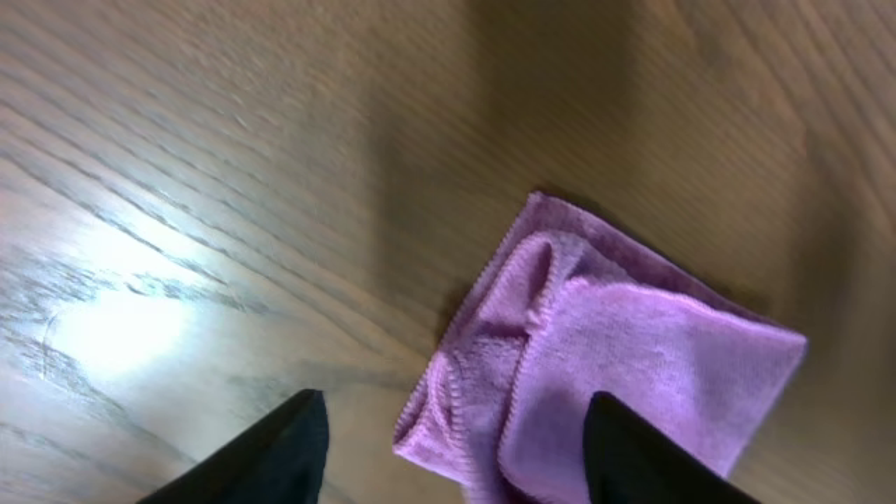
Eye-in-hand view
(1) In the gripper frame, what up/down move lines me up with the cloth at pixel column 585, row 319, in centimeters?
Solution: Down: 3.1 centimeters.
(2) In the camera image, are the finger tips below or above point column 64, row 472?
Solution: Above.
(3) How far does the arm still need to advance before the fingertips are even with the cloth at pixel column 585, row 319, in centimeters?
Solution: Roughly 8.0 centimeters.
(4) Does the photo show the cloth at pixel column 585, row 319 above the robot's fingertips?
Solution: Yes.
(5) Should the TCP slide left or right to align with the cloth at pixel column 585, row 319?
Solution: Right.
